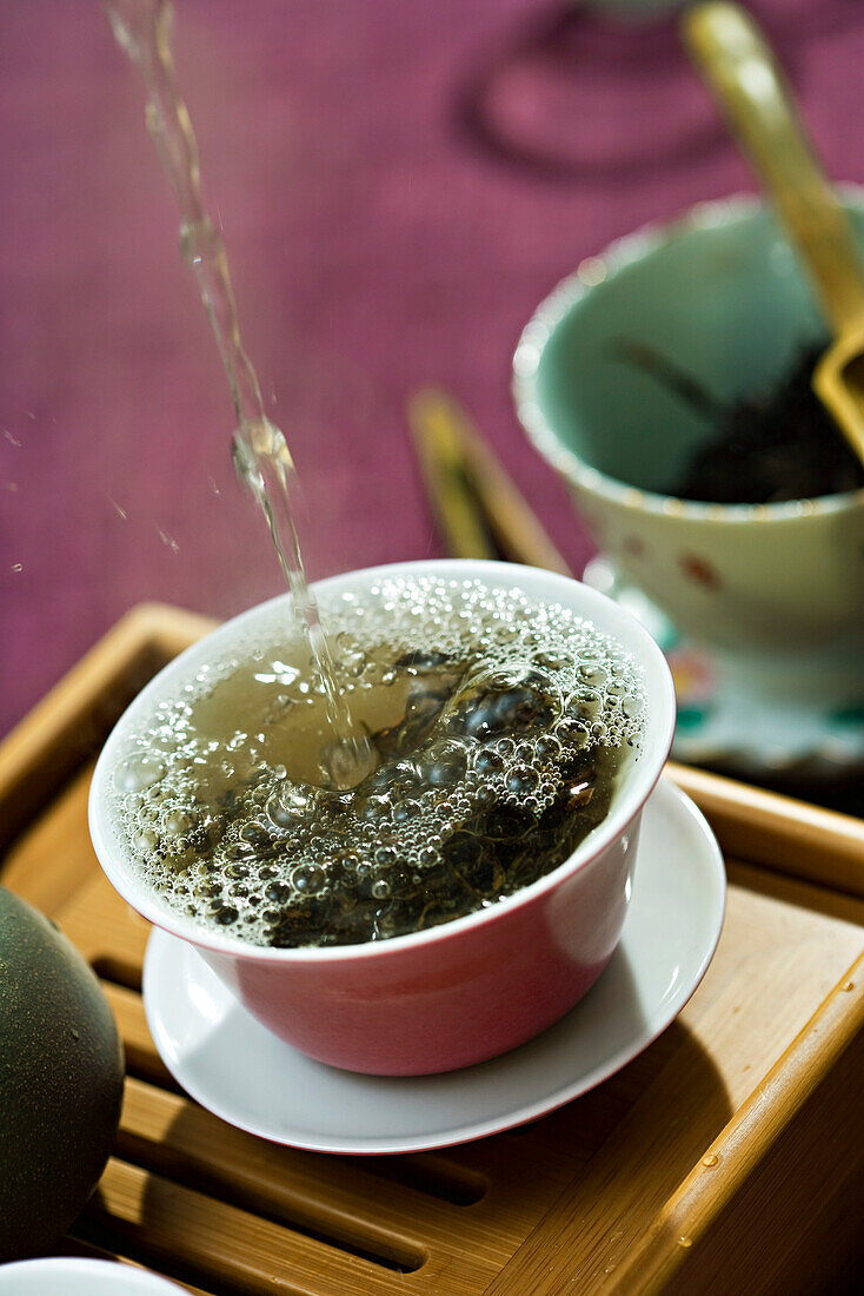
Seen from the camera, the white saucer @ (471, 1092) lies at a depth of 38.8 cm.
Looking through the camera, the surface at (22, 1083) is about 37.4 cm away.
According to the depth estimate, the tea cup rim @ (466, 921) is 35.2 cm from the camera.
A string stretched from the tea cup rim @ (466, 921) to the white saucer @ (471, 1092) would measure 5.0 cm.
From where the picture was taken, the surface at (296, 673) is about 41.0 cm away.
